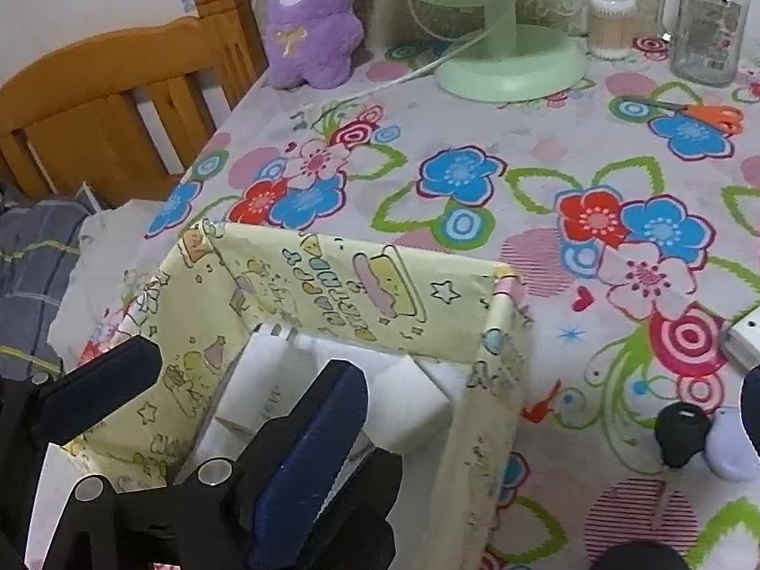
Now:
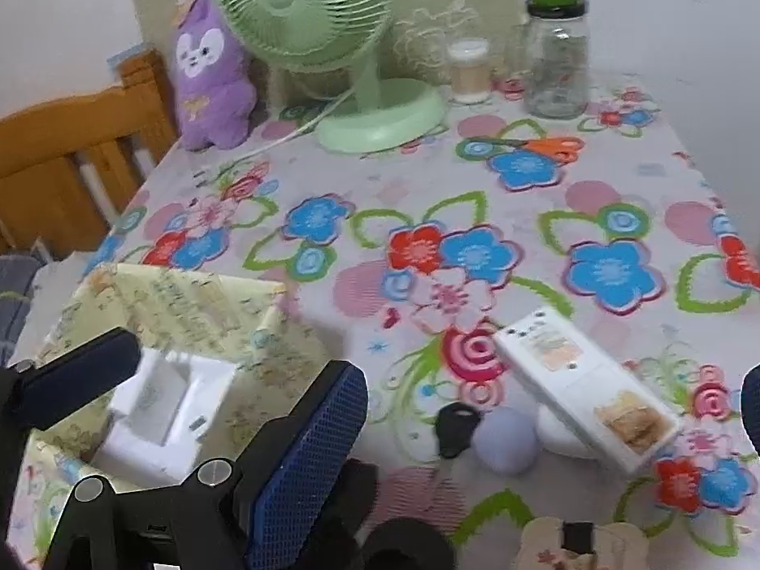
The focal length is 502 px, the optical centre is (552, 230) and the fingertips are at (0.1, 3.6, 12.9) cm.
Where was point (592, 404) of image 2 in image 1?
out of view
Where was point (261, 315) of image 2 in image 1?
[479, 306]
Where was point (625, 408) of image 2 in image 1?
out of view
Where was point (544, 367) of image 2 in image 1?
out of view
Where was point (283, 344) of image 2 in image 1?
[511, 345]
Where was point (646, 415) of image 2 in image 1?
out of view
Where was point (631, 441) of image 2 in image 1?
out of view
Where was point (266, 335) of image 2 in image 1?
[500, 335]
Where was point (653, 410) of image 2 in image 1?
out of view
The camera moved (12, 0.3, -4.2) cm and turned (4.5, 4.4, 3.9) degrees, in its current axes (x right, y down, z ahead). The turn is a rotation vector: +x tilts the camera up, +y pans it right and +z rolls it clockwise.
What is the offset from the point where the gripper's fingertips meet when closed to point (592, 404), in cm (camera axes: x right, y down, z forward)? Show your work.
In image 1: out of view, so can't triangulate
Depth by eye ~ 26.2 cm
Right of the camera ~ 2.2 cm
Down from the camera ~ 9.5 cm
From the fingertips = (right, down, depth) - fingertips = (2.2, 9.5, 26.2) - (0.1, 3.6, 12.9) = (2.1, 5.9, 13.3) cm
Between the fingers? no
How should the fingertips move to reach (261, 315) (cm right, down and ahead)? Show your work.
In image 1: (479, 306)
Lens distortion: too large to triangulate
Depth by eye ~ 26.6 cm
Right of the camera ~ -17.8 cm
Down from the camera ~ 5.2 cm
From the fingertips = (right, down, depth) - fingertips = (-17.8, 5.2, 26.6) - (0.1, 3.6, 12.9) = (-17.9, 1.6, 13.7) cm
Between the fingers? no
